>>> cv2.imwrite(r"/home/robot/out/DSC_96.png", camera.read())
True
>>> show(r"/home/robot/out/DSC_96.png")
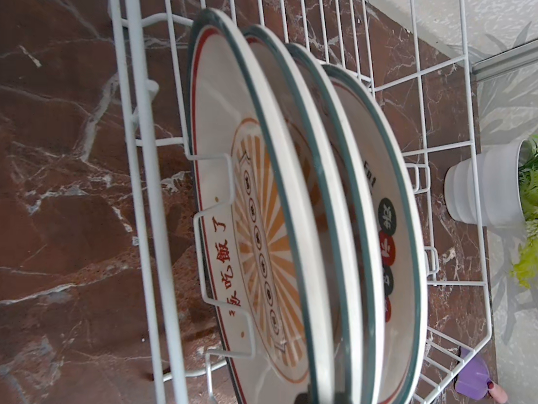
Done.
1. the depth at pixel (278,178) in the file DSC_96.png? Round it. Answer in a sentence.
I'd say 3 inches.
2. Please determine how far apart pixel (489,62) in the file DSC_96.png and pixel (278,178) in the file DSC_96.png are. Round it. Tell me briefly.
~32 inches
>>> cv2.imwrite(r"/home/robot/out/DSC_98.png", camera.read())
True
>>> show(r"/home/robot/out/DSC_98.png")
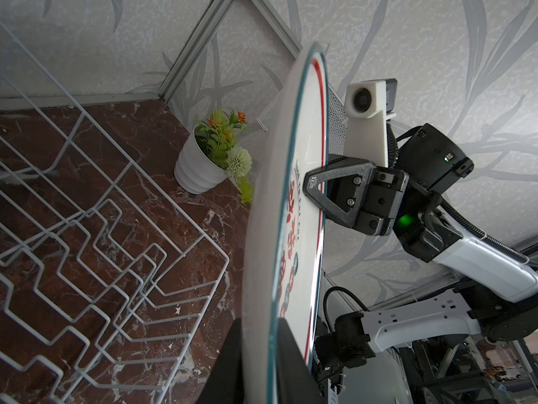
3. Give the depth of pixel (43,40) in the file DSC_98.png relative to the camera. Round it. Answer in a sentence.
It's roughly 14 inches from the lens.
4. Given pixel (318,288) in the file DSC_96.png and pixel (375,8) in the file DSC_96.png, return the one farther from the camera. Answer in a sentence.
Pixel (375,8) in the file DSC_96.png is the farther one.
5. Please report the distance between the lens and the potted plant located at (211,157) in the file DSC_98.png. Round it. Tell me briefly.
Maybe 20 inches.
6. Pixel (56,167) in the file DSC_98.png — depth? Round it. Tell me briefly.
14 inches, roughly.
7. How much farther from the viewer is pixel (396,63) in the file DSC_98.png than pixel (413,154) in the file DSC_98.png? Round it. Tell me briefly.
Just about 12 inches.
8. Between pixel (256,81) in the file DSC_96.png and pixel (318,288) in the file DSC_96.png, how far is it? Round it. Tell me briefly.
approx 2 inches
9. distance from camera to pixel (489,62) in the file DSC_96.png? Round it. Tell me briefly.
Estimated at 26 inches.
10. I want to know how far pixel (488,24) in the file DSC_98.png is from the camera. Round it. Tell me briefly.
Maybe 20 inches.
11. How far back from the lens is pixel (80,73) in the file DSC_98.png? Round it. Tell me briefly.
Roughly 18 inches from the viewpoint.
